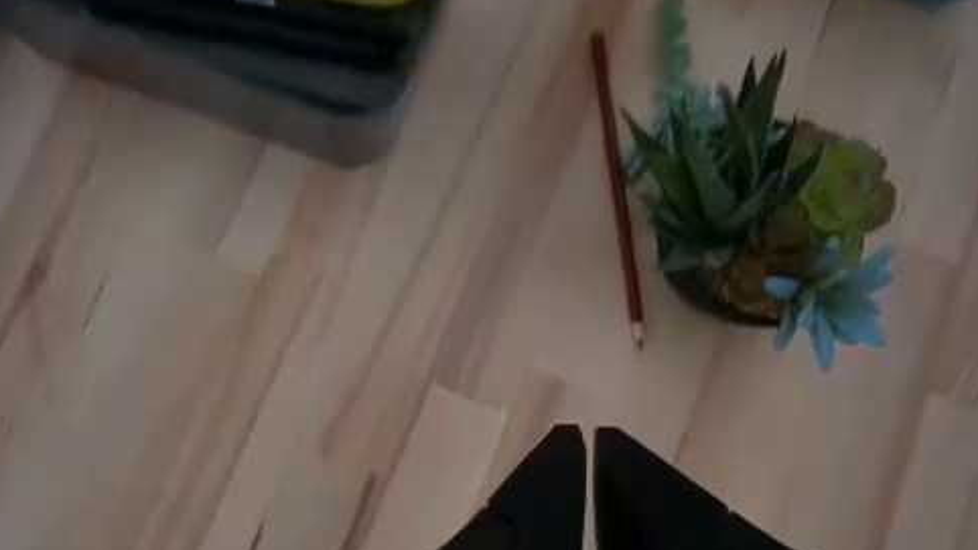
Prompt: What's the distance between the gripper's fingertips and the red pencil at (615, 181) in inches?
Response: That's about 10.6in.

